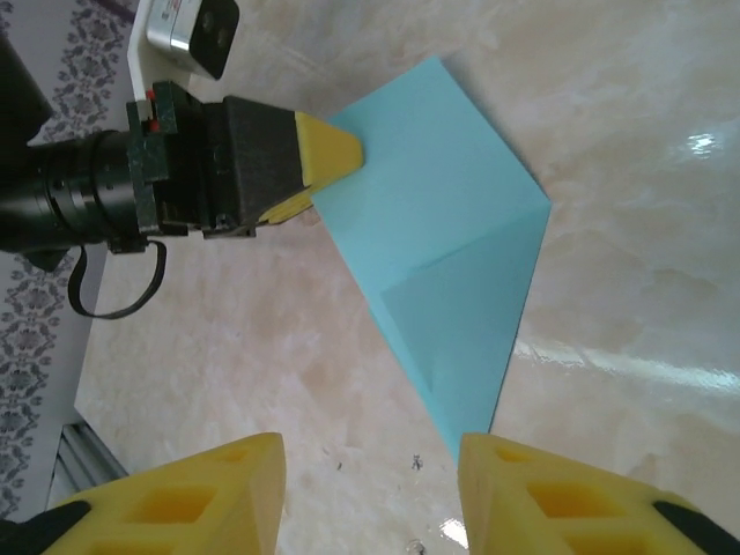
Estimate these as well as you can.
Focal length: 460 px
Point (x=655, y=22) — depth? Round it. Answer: approx. 18 cm
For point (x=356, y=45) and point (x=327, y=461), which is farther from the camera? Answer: point (x=356, y=45)
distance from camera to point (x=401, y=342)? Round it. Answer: approx. 23 cm
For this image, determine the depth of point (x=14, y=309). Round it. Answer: approx. 63 cm
